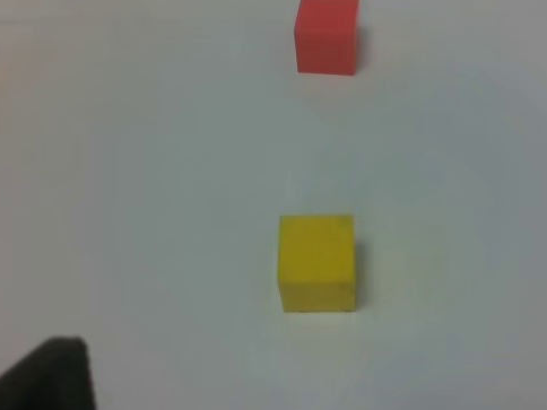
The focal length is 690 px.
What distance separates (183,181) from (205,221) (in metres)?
0.035

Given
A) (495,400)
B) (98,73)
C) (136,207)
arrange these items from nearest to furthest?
(495,400) → (136,207) → (98,73)

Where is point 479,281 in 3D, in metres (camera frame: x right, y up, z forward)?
(0.116, -0.043, 0.384)

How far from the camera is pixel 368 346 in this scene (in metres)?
0.368

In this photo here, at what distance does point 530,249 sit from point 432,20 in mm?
202

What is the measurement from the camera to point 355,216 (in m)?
0.415

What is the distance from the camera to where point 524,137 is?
439 mm

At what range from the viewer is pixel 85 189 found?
442 mm

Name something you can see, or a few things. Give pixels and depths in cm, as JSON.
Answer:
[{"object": "red cube", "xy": [327, 31], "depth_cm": 45.3}, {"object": "yellow cube", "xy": [315, 262], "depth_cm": 35.2}]

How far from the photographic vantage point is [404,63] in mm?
485

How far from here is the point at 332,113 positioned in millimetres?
464

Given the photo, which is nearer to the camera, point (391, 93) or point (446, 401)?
point (446, 401)

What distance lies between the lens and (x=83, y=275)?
16.00 inches

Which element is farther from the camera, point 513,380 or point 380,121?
point 380,121

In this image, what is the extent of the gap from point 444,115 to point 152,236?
0.206m

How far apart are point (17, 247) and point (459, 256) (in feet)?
0.854

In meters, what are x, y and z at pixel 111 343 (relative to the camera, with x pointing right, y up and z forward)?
(-0.087, -0.075, 0.380)

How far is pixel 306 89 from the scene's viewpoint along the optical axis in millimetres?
478
